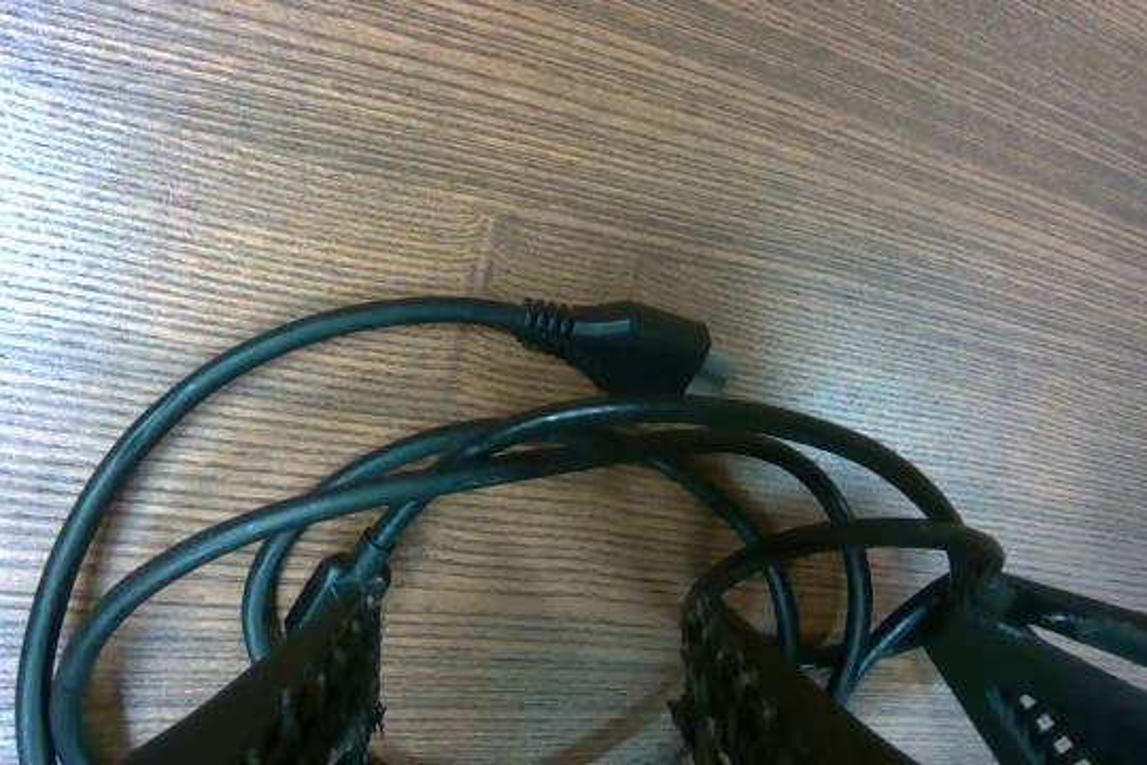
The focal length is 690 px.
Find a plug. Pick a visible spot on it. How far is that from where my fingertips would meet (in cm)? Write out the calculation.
Where the fingertips would meet: at (536, 628), depth: about 9.5 cm
Plug: at (623, 341), depth: about 15.4 cm
Forward = object depth - fingertip depth = 15.4 - 9.5 = 5.9 cm
Right of the fingertips: about 1.9 cm
Down from the fingertips: about -4.3 cm
Total distance = sqrt(forward^2 + right^2 + down^2) = sqrt(5.9^2 + 1.9^2 + (-4.3)^2) = 7.5 cm
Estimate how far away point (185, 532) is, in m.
0.143
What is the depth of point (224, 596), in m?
0.146
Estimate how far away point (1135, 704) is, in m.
0.132
